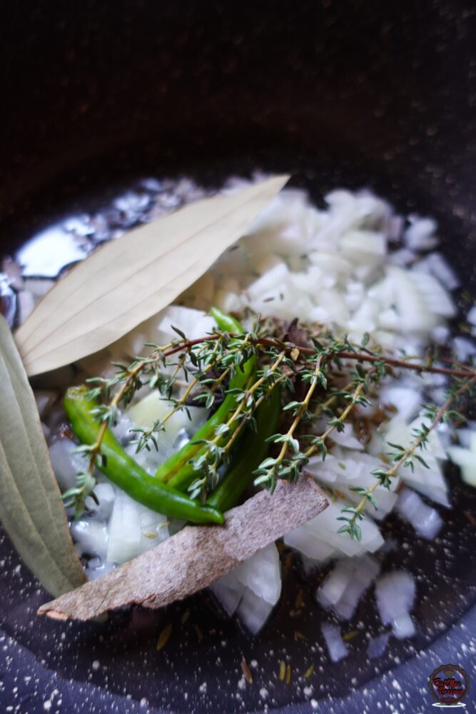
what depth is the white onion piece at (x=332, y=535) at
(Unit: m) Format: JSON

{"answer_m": 0.195}

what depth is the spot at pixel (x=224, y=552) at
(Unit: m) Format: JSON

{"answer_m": 0.185}

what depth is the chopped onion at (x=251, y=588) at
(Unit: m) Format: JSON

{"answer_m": 0.191}

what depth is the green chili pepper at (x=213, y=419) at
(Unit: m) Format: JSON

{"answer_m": 0.193}

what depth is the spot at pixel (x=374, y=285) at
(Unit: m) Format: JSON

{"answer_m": 0.240}

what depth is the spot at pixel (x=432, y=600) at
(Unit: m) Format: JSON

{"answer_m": 0.201}

